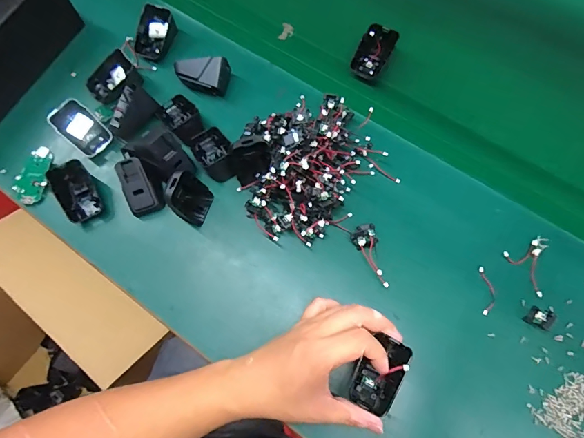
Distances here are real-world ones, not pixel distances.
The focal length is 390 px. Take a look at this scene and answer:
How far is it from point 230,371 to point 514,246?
0.334m

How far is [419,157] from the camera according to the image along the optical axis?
0.492m

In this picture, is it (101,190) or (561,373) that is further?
(101,190)

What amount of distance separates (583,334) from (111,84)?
2.094ft

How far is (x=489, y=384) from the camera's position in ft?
1.357

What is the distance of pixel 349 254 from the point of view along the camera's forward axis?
18.19 inches

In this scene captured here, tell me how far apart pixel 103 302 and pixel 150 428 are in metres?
0.506

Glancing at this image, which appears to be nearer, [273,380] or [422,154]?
[273,380]

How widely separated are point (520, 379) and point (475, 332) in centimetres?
5.9

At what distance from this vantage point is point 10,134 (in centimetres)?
52.2

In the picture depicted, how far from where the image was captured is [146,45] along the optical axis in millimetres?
553

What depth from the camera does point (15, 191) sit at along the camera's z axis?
19.83 inches

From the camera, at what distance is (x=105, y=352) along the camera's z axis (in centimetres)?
79.2

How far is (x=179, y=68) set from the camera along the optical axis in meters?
0.505

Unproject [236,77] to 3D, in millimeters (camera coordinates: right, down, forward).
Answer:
(-76, -194, 540)

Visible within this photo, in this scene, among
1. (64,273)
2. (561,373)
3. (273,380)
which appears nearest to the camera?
(273,380)

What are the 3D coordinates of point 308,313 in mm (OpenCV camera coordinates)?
(18, 99, 416)

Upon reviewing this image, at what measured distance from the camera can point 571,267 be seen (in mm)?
434

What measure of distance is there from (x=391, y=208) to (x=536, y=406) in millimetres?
249

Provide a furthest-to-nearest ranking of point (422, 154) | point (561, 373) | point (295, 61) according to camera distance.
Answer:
point (295, 61), point (422, 154), point (561, 373)

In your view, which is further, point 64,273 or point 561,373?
point 64,273

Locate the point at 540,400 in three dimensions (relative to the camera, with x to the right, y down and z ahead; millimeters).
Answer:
(249, 182, 396)

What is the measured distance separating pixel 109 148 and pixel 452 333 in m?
0.478
